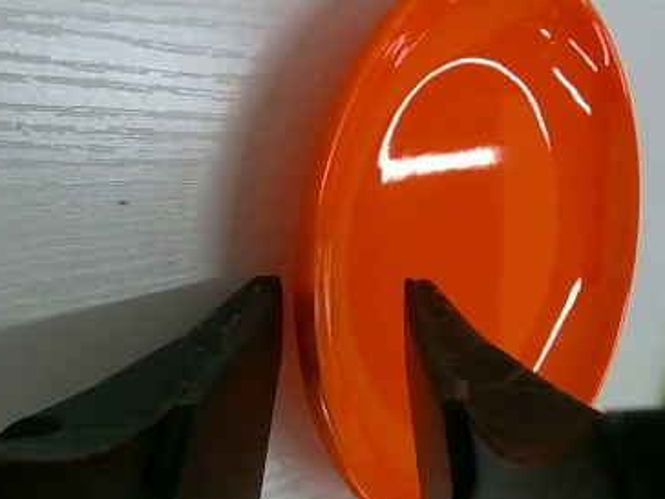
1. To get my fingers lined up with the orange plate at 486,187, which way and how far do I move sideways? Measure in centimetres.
right: 3.9
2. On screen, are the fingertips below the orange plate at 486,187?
yes
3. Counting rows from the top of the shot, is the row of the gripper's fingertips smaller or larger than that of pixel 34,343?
smaller
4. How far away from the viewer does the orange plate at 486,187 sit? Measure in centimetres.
19.3
